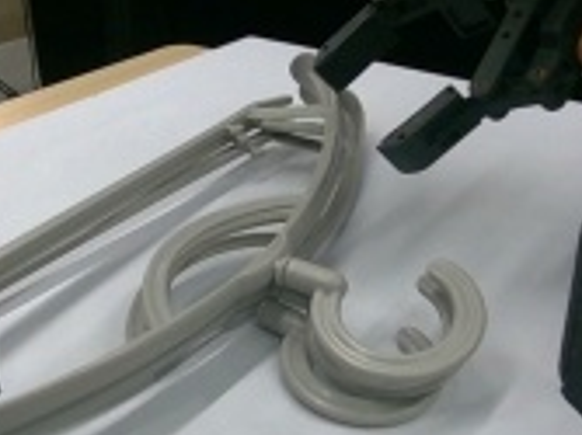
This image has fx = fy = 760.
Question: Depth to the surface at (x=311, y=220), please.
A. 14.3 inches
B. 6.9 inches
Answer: A

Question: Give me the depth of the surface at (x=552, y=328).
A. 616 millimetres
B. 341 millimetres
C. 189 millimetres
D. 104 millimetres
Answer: B

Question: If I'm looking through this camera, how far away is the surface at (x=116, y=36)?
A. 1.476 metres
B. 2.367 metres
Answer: A

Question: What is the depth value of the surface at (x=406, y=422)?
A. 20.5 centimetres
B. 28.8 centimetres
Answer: B

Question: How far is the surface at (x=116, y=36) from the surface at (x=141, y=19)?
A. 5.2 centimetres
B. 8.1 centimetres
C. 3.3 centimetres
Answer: B

